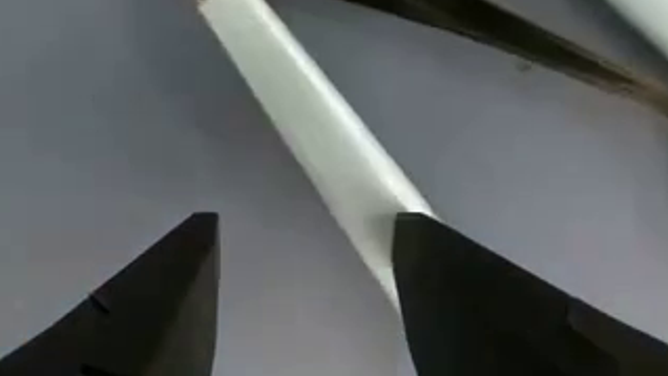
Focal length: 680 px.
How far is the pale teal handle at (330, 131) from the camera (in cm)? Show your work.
Actual span ≈ 1.2 cm
Opposite edges: (294, 156), (357, 114)
Span in pixels = √((357 - 294)² + (156 - 114)²) = 76 px
Depth = focal length · actual span / span in pixels = 680 · 1.2 / 76 = 10.7 cm
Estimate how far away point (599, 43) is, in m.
0.117
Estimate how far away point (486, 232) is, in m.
0.135
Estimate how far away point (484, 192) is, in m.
0.131
